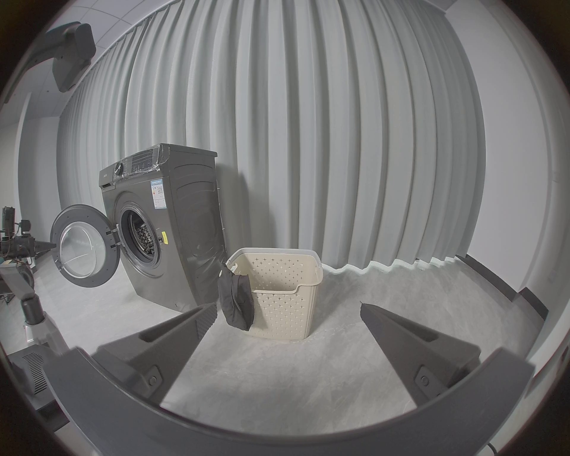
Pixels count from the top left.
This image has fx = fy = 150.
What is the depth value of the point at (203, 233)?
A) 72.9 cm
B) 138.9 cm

A

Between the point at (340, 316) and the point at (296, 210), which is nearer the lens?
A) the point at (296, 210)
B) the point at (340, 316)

B

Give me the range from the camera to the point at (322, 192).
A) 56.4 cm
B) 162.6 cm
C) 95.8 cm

C

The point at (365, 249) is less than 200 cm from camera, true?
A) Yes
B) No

A

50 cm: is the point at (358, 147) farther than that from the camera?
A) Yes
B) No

A

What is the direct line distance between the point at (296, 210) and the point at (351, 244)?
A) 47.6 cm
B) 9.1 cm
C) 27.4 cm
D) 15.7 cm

A

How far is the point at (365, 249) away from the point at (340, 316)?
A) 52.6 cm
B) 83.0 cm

A

